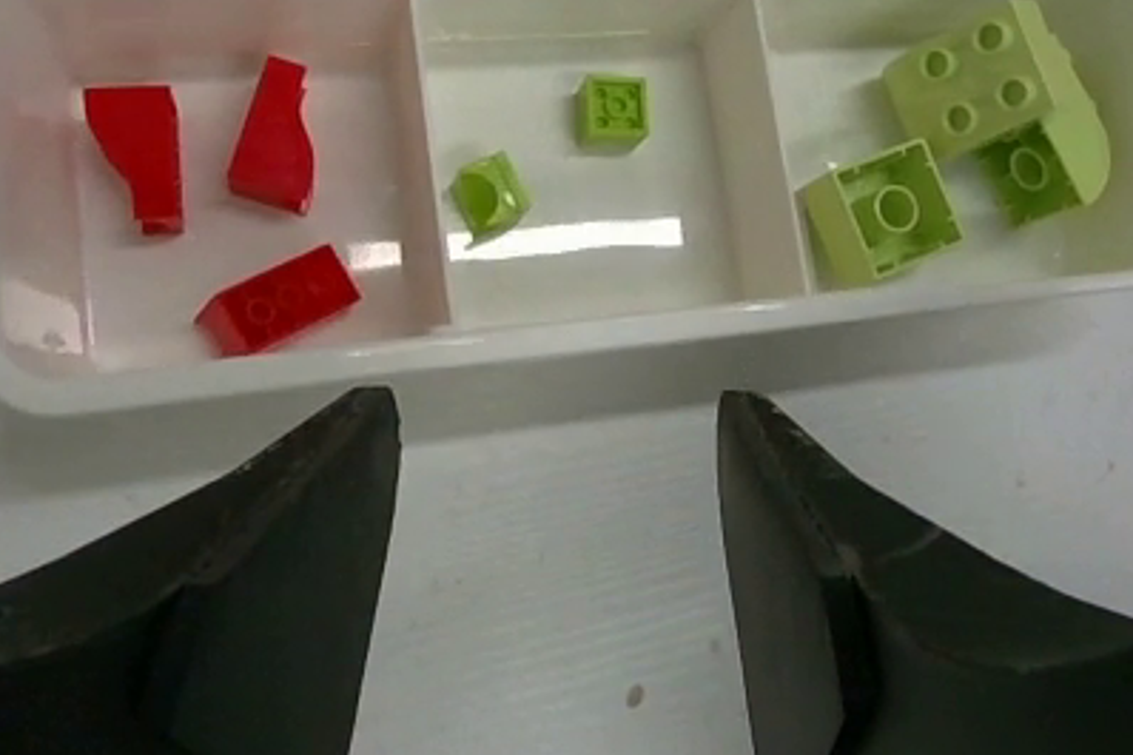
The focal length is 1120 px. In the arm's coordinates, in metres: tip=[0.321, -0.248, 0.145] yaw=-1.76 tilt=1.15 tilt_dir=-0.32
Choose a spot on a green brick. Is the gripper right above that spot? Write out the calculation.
Green brick: at (878, 212)
Where the gripper would land: (440, 485)
Error right in the image ≈ 0.110 m
Error up in the image ≈ 0.072 m
Image right, in the arm's axes = (cos(yaw), sin(yaw)) = (cos(-1.76), sin(-1.76)) = (-0.188, -0.982)
Image up, in the arm's axes = (-sin(yaw), cos(yaw)) = (0.982, -0.188)
Move = error right × image right + error up × image up = 0.110 × (-0.188, -0.982) + 0.072 × (0.982, -0.188) = (0.050, -0.122) m
Target = tip + move = (0.321, -0.248) + (0.050, -0.122) = (0.371, -0.370) m
Length of the move = √(0.050² + (-0.122)²) = 0.132 m
Lined up (within 0.02 m)? 0.132 ≥ 0.02, so no
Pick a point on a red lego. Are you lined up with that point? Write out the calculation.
Red lego: at (288, 297)
Where the gripper would land: (440, 485)
Error right in the image ≈ -0.039 m
Error up in the image ≈ 0.040 m
Image right, in the arm's axes = (cos(yaw), sin(yaw)) = (cos(-1.76), sin(-1.76)) = (-0.188, -0.982)
Image up, in the arm's axes = (-sin(yaw), cos(yaw)) = (0.982, -0.188)
Move = error right × image right + error up × image up = -0.039 × (-0.188, -0.982) + 0.040 × (0.982, -0.188) = (0.047, 0.031) m
Target = tip + move = (0.321, -0.248) + (0.047, 0.031) = (0.368, -0.217) m
Length of the move = √(0.047² + 0.031²) = 0.056 m
Lined up (within 0.02 m)? 0.056 ≥ 0.02, so no
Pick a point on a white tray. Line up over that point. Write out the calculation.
White tray: at (448, 32)
Where the gripper would land: (440, 485)
Error right in the image ≈ -0.006 m
Error up in the image ≈ 0.110 m
Image right, in the arm's axes = (cos(yaw), sin(yaw)) = (cos(-1.76), sin(-1.76)) = (-0.188, -0.982)
Image up, in the arm's axes = (-sin(yaw), cos(yaw)) = (0.982, -0.188)
Move = error right × image right + error up × image up = -0.006 × (-0.188, -0.982) + 0.110 × (0.982, -0.188) = (0.109, -0.015) m
Target = tip + move = (0.321, -0.248) + (0.109, -0.015) = (0.430, -0.263) m
Length of the move = √(0.109² + (-0.015)²) = 0.110 m
Lined up already (within 0.02 m)? 0.110 ≥ 0.02, so no
